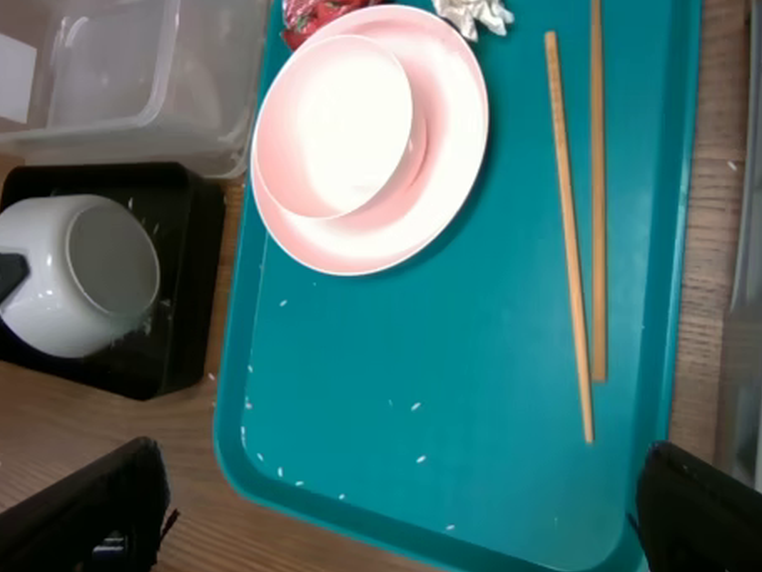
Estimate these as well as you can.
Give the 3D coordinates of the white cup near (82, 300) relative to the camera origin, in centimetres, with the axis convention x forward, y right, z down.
34.2, -20.1, 1.9
